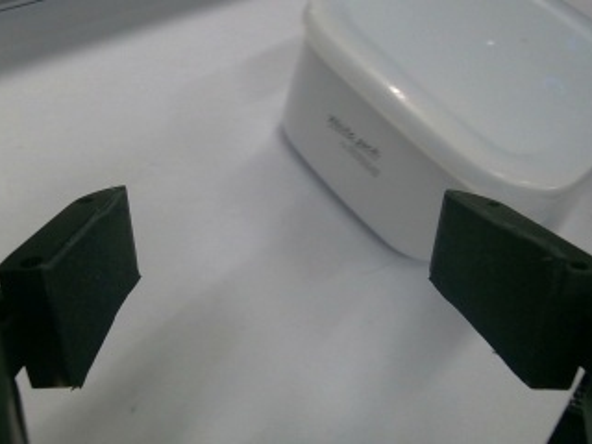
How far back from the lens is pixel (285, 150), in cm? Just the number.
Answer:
19.5
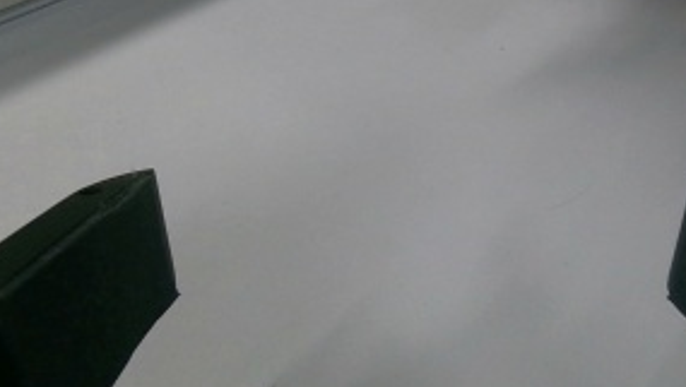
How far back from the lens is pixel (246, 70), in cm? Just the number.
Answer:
21.0
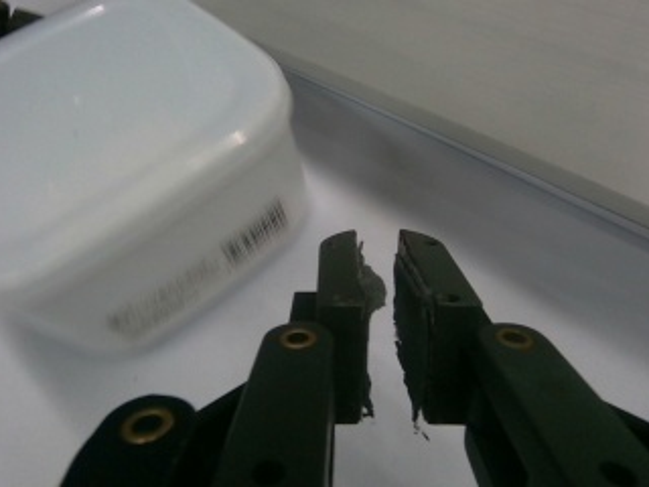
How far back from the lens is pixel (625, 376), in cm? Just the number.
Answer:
13.1
